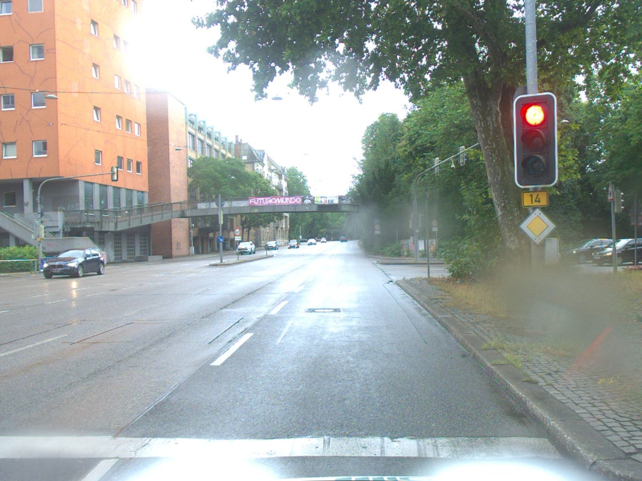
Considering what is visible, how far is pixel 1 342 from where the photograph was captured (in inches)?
416

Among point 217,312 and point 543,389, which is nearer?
point 543,389

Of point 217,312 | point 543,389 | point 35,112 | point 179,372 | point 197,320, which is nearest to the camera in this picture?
point 543,389

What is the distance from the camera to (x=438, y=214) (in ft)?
199

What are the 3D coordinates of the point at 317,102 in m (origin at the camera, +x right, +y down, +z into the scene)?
(-0.15, -5.29, 25.97)

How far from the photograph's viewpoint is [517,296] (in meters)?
15.1

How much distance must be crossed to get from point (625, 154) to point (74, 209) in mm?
51419

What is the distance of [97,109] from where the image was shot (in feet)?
207

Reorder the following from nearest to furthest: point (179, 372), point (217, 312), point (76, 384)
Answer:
point (76, 384) → point (179, 372) → point (217, 312)

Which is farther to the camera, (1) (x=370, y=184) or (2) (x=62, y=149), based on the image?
(1) (x=370, y=184)

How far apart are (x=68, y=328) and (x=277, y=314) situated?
412 cm

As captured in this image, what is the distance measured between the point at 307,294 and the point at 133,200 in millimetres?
54456

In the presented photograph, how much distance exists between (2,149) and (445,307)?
53749mm

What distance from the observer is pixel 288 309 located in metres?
14.7

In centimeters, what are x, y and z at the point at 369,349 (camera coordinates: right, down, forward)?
(69, 148, 924)

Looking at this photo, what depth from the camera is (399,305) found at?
1508cm

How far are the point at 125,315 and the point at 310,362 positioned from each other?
277 inches

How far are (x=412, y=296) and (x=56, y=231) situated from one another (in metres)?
46.5

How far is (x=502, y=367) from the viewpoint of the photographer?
7425 millimetres

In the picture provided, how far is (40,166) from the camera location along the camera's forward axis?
56595 mm

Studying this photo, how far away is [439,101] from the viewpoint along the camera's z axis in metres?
55.5

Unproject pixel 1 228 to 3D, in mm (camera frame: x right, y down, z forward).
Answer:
(-26296, -964, 54687)

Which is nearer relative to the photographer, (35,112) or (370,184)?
(35,112)
